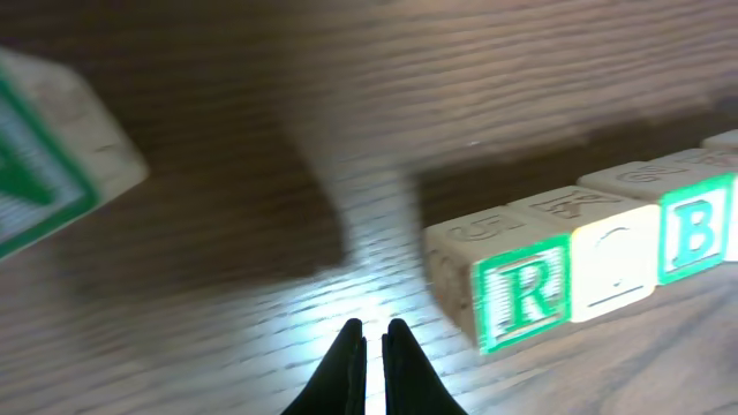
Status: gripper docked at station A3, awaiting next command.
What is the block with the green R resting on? It is resting on a brown wooden surface.
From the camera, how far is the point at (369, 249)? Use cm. approximately 11.4 centimetres
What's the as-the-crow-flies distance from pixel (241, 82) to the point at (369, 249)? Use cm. approximately 5.8 centimetres
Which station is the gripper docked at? Station A3
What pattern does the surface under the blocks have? Wood grain
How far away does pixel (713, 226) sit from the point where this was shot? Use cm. approximately 11.2 centimetres
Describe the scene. Several pale letter blocks, some with green borders, sit on a shiny brown wooden surface. Most are lined up in a row at the right, and another is partly visible at the left. The dark tips of a gripper show at the bottom edge.
